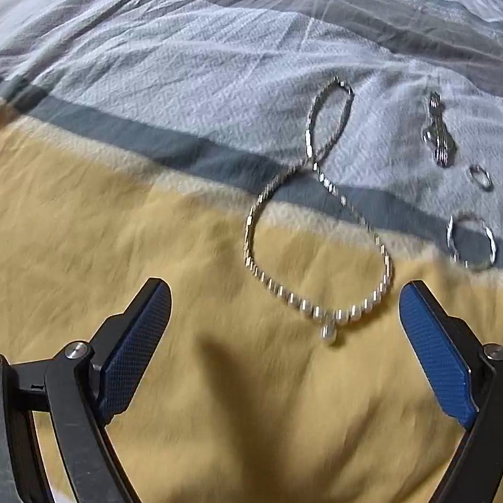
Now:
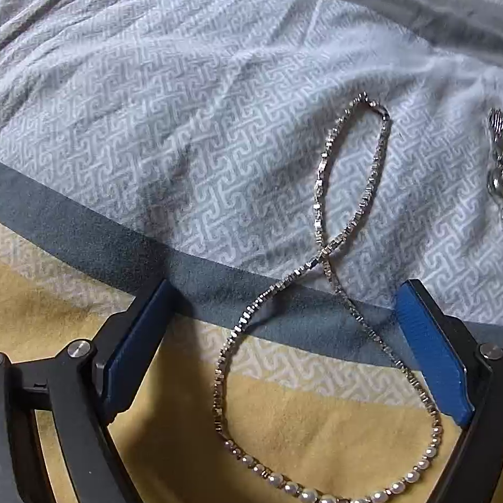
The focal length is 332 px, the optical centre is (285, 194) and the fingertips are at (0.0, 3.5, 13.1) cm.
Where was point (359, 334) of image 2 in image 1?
[338, 204]
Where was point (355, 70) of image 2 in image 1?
[332, 64]
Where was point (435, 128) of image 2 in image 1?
[384, 98]
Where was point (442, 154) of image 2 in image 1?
[388, 114]
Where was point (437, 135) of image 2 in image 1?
[385, 103]
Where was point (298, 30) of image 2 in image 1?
[295, 42]
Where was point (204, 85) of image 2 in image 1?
[237, 68]
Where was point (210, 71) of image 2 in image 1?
[240, 60]
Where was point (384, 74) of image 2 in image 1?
[351, 67]
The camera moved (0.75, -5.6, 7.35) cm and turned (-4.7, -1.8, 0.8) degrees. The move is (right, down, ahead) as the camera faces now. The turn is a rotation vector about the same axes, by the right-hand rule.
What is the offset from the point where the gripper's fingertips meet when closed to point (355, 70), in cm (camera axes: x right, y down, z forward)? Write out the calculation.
In image 1: (332, 64)
Lens distortion: too large to triangulate
Estimated depth ≈ 15.7 cm
Right of the camera ≈ 3.5 cm
Down from the camera ≈ -6.2 cm
From the fingertips = (right, down, depth) - fingertips = (3.5, -6.2, 15.7) - (0.0, 3.5, 13.1) = (3.5, -9.7, 2.6) cm
Between the fingers? no
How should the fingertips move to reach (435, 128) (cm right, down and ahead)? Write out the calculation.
In image 1: (384, 98)
Lens distortion: noticeable, but triangulation still works here
With the camera's turn undone = (384, 98) rotated by (4.7, 1.8, -0.8) degrees = (397, 65)
Disparity in y = 65 - 128 = -63 px
Pixels from centre = 65 - 194 = -129 px
Depth = (focal length · move down - pixels from centre · move ahead) / disparity = (332 · (-5.6) - (-129) · 7.35) / (-63) = (-1859.2 - (-948.15)) / (-63) = -911.05 / (-63) = 14.5 cm
Right of the camera ≈ 7.1 cm
Down from the camera ≈ -3.1 cm
From the fingertips = (right, down, depth) - fingertips = (7.1, -3.1, 14.5) - (0.0, 3.5, 13.1) = (7.1, -6.6, 1.4) cm
Between the fingers? no
